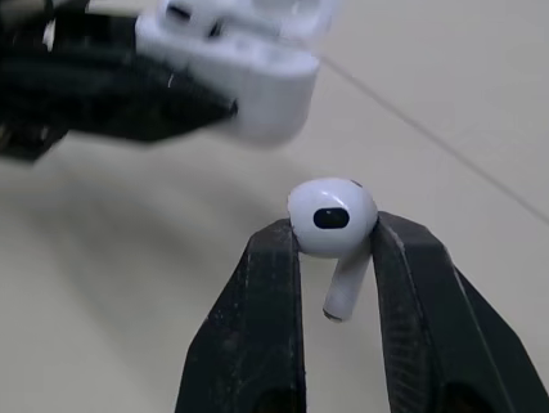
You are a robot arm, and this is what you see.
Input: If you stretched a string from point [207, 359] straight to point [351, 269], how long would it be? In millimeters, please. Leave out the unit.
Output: 43
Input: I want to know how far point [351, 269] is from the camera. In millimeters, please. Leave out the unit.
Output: 100
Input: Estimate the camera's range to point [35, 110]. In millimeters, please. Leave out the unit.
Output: 166
